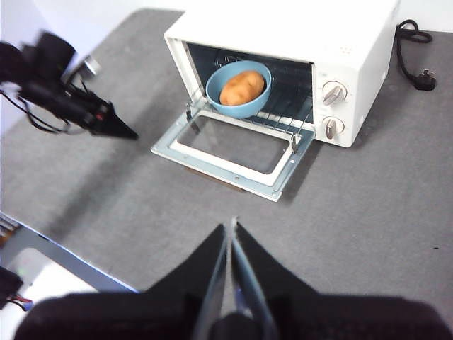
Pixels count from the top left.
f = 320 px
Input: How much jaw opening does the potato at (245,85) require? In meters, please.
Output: 0.06 meters or so.
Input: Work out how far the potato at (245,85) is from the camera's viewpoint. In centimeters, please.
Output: The potato at (245,85) sits about 57 centimeters away.
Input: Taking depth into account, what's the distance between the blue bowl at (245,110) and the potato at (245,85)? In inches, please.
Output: ~2 inches
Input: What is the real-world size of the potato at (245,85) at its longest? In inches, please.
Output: It measures roughly 3 inches.
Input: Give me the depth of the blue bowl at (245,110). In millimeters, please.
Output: It's 562 millimeters away.
